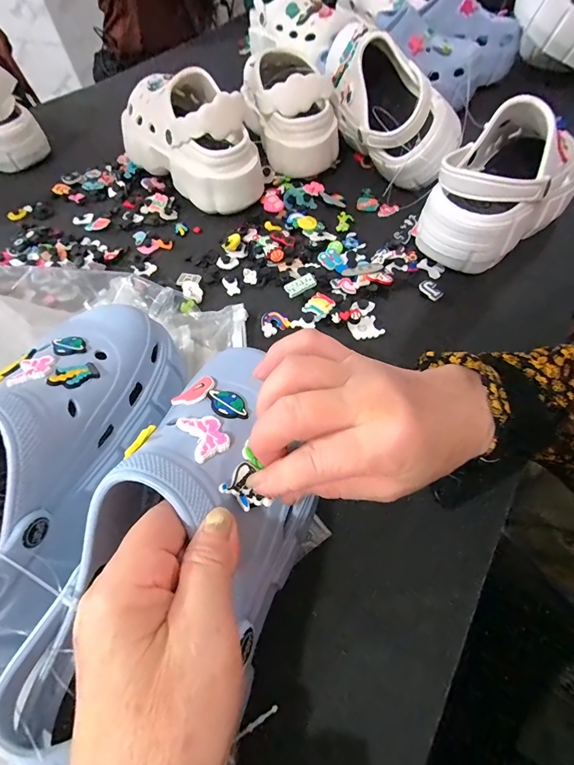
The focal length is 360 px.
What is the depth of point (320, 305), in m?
0.374
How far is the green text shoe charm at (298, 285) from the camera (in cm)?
38.8
